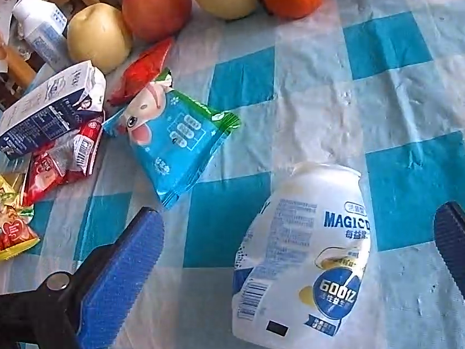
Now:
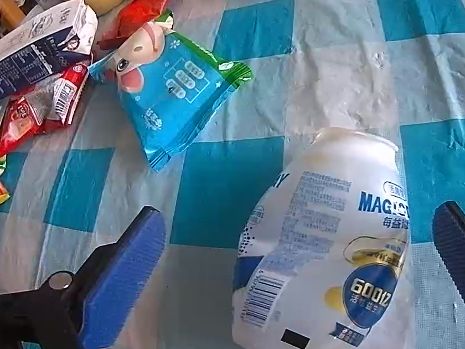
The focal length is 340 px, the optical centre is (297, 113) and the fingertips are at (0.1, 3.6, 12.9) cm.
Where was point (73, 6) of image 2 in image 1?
[82, 69]
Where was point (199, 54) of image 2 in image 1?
[195, 108]
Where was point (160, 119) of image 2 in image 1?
[167, 165]
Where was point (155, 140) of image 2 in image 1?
[165, 183]
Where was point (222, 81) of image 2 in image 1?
[216, 130]
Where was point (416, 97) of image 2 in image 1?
[379, 126]
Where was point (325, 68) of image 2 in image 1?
[302, 110]
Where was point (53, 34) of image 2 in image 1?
[68, 96]
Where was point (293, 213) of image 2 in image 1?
[274, 233]
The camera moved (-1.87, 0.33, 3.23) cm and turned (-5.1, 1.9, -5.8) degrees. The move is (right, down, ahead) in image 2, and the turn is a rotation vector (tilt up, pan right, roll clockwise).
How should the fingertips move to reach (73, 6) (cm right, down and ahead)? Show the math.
Same point in image 1: (82, 69)
Lens distortion: too large to triangulate
Estimated depth ≈ 23.4 cm
Right of the camera ≈ -19.2 cm
Down from the camera ≈ -9.2 cm
Offset = (right, down, depth) - fingertips = (-19.2, -9.2, 23.4) - (0.1, 3.6, 12.9) = (-19.3, -12.8, 10.5) cm
Between the fingers? no
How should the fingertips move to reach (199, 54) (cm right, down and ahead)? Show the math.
Same point in image 1: (195, 108)
Lens distortion: small
Without the rotation = (195, 108) rotated by (5.1, -1.9, 5.8) degrees = (184, 66)
Shift in x = 184 - 199 = -15 px
Pixels from centre = 184 - 297 = -113 px
Depth = (focal length * move right - pixels from centre * move ahead) / shift = (340 * (-1.87) - (-113) * 3.23) / (-15) = (-635.8 - (-364.99)) / (-15) = -270.81 / (-15) = 18.1 cm
Right of the camera ≈ -5.5 cm
Down from the camera ≈ -3.3 cm
Offset = (right, down, depth) - fingertips = (-5.5, -3.3, 18.1) - (0.1, 3.6, 12.9) = (-5.6, -6.9, 5.2) cm
Between the fingers? no
